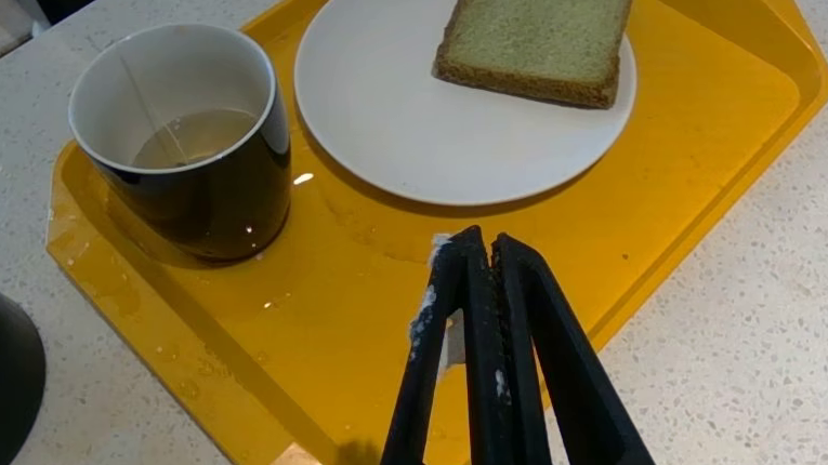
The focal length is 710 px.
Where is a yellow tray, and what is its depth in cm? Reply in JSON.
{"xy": [271, 334], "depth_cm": 35.6}
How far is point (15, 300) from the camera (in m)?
0.371
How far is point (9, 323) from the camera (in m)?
0.331
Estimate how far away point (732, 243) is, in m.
0.382
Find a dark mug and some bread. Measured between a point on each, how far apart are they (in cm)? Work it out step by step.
Dark mug: pixel (202, 177), depth: about 29.7 cm
Bread: pixel (535, 29), depth: about 41.6 cm
Gap across the image: about 18.9 cm
Depth gap = 41.6 - 29.7 = 11.9 cm
Total distance = sqrt(gap across the image^2 + depth gap^2) = sqrt(18.9^2 + 11.9^2) = 22.3 cm
